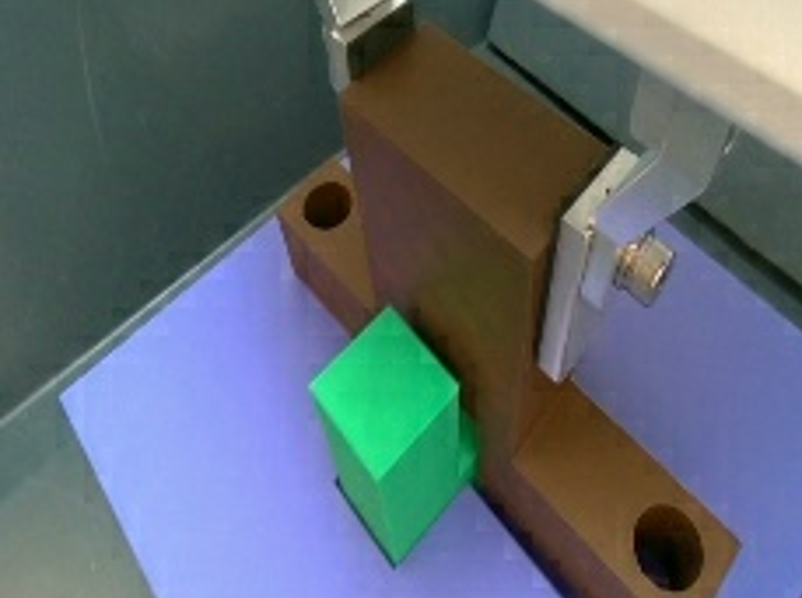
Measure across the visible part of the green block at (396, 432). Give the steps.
Real span: about 5.5 cm
Edges: (341, 349), (444, 504)
Span in the image = sqrt((444 - 341)^2 + (504 - 349)^2) = 186 px
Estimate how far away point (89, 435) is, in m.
0.205
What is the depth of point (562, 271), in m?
0.115
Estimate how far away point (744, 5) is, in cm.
6.2
